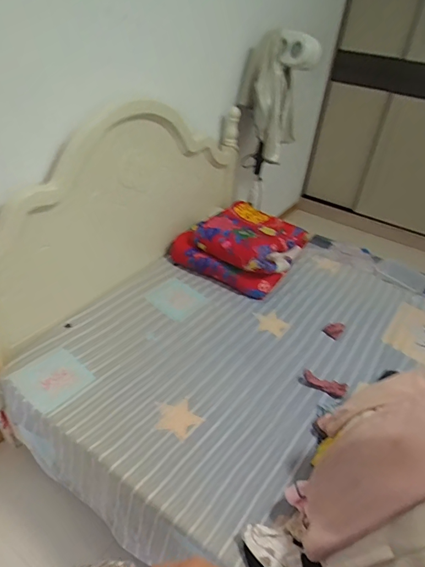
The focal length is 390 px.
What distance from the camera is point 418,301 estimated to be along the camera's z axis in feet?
5.990

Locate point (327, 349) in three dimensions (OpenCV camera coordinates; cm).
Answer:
(47.5, 27.3, 158.6)

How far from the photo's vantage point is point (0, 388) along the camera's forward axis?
4.410 ft

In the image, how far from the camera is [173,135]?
160.6 cm

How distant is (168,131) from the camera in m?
1.565

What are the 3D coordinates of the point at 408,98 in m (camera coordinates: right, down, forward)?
(1.209, -1.141, 2.380)

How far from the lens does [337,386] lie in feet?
4.522

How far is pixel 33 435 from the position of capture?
4.073 ft

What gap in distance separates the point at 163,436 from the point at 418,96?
2.323 meters

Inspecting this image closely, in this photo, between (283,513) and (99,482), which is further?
(99,482)

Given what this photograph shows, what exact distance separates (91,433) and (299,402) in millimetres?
672

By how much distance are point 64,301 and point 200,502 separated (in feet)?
2.790

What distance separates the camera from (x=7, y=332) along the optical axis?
1333 mm

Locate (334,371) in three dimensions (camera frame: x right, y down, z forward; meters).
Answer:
(0.488, 0.351, 1.542)

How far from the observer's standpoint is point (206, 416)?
1.229 metres

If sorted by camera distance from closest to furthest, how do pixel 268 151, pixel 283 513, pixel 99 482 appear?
pixel 283 513, pixel 99 482, pixel 268 151

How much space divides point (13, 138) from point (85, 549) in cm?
149.9

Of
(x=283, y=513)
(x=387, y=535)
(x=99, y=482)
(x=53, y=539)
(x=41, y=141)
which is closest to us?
(x=387, y=535)

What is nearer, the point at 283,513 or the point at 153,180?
the point at 283,513

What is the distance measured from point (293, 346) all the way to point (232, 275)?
42.7 centimetres

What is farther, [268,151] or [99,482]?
[268,151]

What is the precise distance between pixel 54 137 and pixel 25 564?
148.8 centimetres

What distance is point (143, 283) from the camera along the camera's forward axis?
5.506 ft
